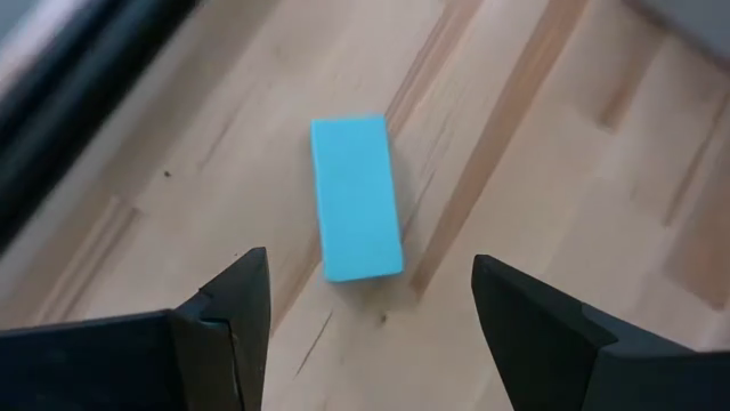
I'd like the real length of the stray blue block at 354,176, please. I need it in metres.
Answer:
0.06 m
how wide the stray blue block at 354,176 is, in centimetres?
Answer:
3 cm
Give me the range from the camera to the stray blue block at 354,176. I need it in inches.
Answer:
5 in
